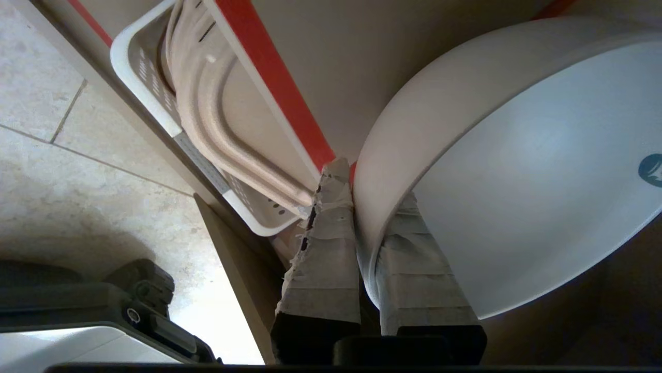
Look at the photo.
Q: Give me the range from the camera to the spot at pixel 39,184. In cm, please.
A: 49.2 centimetres.
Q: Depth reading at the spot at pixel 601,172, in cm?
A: 16.3 centimetres.
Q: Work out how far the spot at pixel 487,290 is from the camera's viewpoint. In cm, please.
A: 18.5 centimetres.
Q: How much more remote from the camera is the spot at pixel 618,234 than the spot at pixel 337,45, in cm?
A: 4.7 centimetres.
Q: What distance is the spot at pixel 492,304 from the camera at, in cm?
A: 18.0 centimetres.
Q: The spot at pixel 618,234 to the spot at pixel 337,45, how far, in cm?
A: 16.4 centimetres.
